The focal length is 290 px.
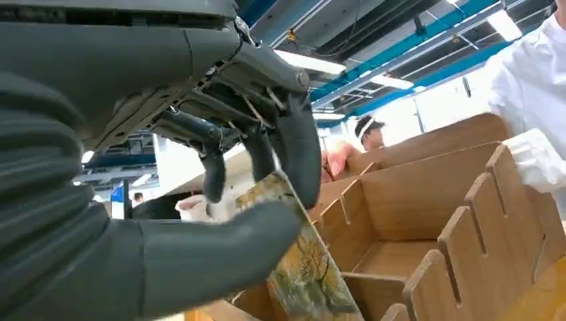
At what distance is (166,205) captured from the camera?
44.67 inches

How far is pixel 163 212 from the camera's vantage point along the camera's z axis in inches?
44.83
